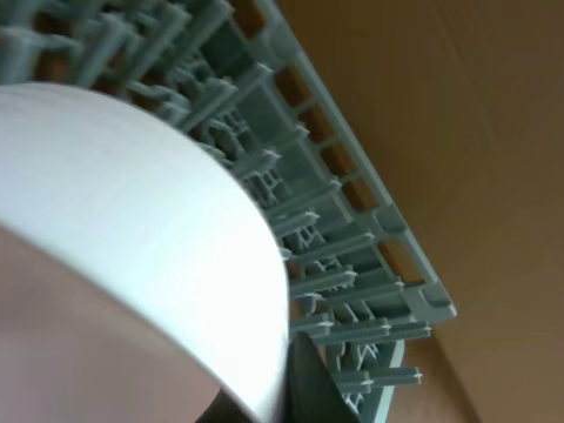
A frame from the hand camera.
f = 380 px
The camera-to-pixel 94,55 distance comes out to 21.6 cm.
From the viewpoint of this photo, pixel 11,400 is 11.5 cm away.
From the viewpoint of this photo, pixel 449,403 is 54.4 cm away.
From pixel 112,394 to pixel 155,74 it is 25.4 cm.
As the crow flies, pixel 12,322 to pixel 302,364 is 10.0 cm.
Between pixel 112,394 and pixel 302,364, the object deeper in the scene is pixel 112,394.
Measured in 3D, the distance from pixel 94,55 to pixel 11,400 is 18.1 cm.
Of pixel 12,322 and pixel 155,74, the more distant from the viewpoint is pixel 155,74.
